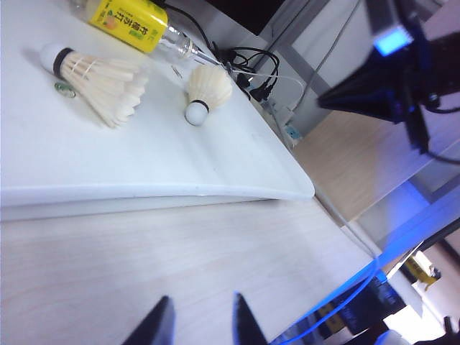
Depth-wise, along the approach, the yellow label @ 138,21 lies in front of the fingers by 38.7 centimetres.
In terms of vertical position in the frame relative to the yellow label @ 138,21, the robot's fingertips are further down.
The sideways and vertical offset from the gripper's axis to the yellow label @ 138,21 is 11.7 centimetres left and 4.6 centimetres up.
